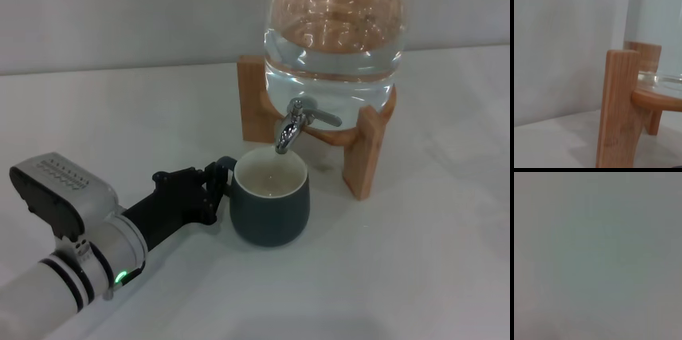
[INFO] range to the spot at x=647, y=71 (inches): 10.7
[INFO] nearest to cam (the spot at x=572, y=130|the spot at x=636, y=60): spot at x=636, y=60
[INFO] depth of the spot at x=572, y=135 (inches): 14.8
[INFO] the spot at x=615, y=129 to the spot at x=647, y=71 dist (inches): 2.8
